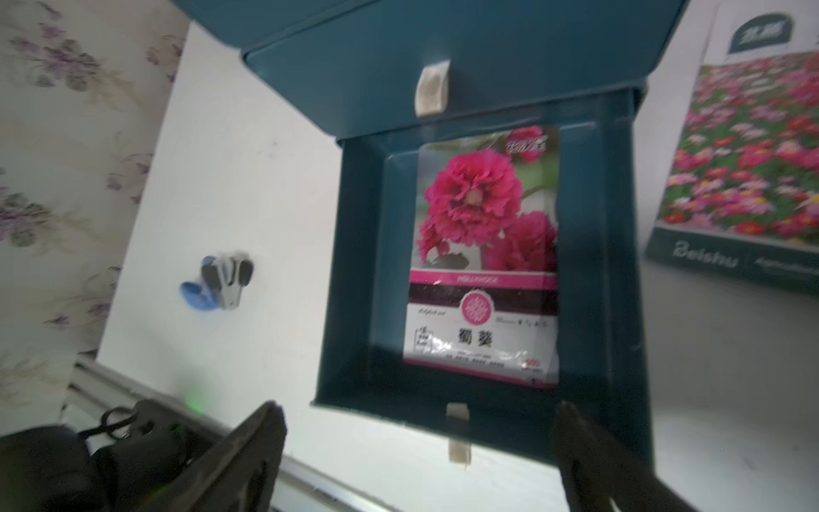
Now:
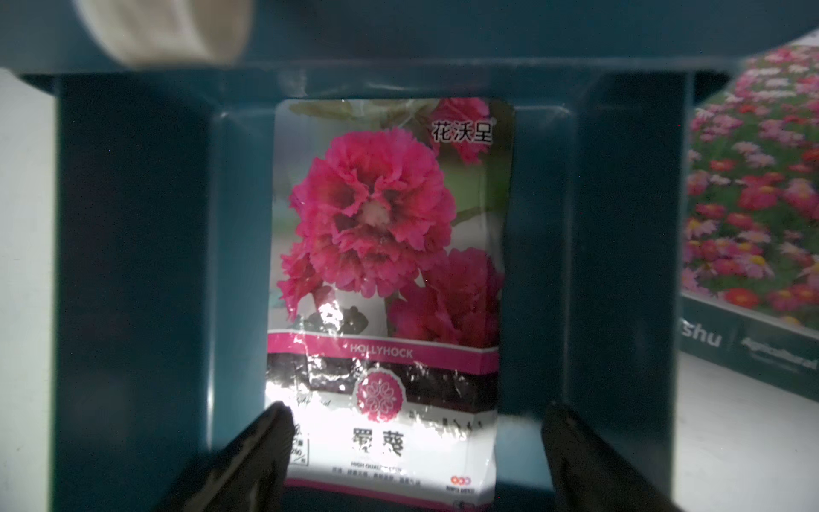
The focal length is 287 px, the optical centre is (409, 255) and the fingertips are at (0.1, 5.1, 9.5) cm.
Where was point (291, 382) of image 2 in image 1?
[422, 300]
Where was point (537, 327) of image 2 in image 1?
[584, 260]
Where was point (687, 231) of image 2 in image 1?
[700, 189]
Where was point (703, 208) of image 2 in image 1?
[711, 172]
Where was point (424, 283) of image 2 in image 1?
[504, 235]
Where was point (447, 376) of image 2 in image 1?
[521, 292]
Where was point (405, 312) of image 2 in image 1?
[492, 254]
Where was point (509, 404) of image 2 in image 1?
[566, 313]
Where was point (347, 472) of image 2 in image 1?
[455, 358]
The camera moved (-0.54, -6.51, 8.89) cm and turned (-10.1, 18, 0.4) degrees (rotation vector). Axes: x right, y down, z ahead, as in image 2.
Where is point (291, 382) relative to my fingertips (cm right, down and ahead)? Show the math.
In image 1: (422, 300)
Lens distortion: small
Without the rotation = (422, 300) rotated by (10.1, -18, -0.4) degrees = (330, 250)
Parallax in y = 250 - 382 = -132 px
Pixels from centre = 250 - 255 = -5 px
Depth = (focal length × move down - pixels from centre × move ahead) / parallax = (287 × (-6.51) - (-5) × 8.89) / (-132) = (-1868.37 - (-44.45)) / (-132) = -1823.92 / (-132) = 13.8 cm
Right of the camera ≈ -5.7 cm
Down from the camera ≈ 5.7 cm
From the fingertips = (right, down, depth) - fingertips = (-5.7, 5.7, 13.8) - (0.1, 5.1, 9.5) = (-5.8, 0.6, 4.3) cm
If I closed now, would that point be between the fingertips? no
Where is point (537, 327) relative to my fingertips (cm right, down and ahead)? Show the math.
In image 1: (584, 260)
Lens distortion: small
Without the rotation = (584, 260) rotated by (10.1, -18, -0.4) degrees = (478, 210)
Parallax in y = 210 - 327 = -117 px
Pixels from centre = 210 - 255 = -45 px
Depth = (focal length × move down - pixels from centre × move ahead) / parallax = (287 × (-6.51) - (-45) × 8.89) / (-117) = (-1868.37 - (-400.05)) / (-117) = -1468.32 / (-117) = 12.5 cm
Right of the camera ≈ 5.6 cm
Down from the camera ≈ 3.0 cm
From the fingertips = (right, down, depth) - fingertips = (5.6, 3.0, 12.5) - (0.1, 5.1, 9.5) = (5.5, -2.1, 3.0) cm
If I closed now, would that point be between the fingertips? no
